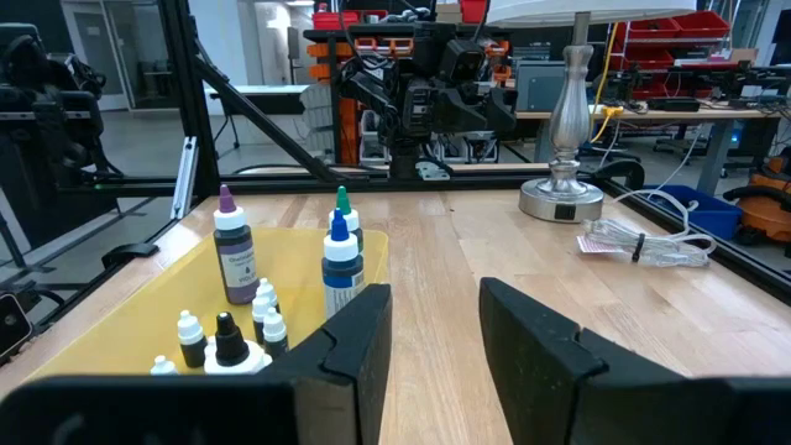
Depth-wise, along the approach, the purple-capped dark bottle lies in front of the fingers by 25 centimeters.
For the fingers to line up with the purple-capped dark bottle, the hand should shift 17 centimeters to the left.
